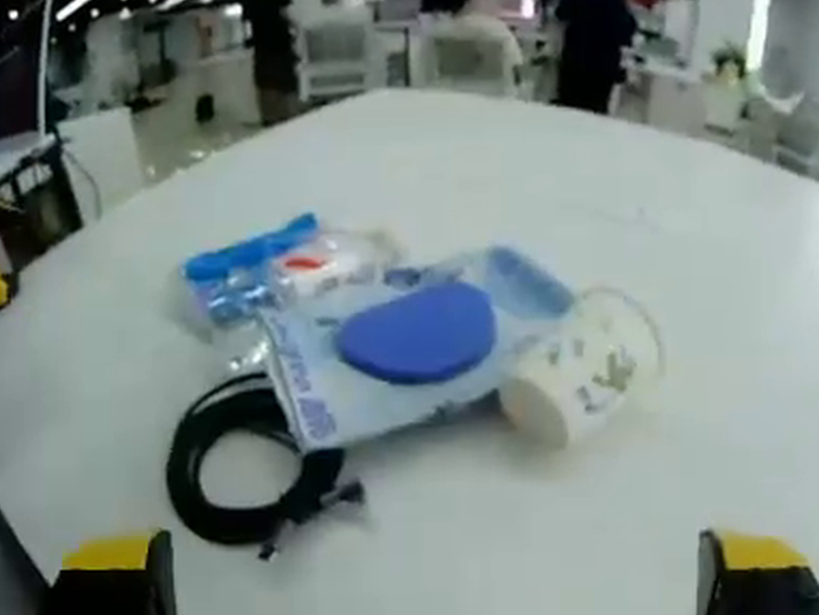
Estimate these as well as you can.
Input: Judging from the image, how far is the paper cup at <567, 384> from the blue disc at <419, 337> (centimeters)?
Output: The distance is about 10.1 cm.
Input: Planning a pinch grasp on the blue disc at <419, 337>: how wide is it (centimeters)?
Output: About 9.9 cm.
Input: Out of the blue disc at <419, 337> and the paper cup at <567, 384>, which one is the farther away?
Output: The more distant is the blue disc.
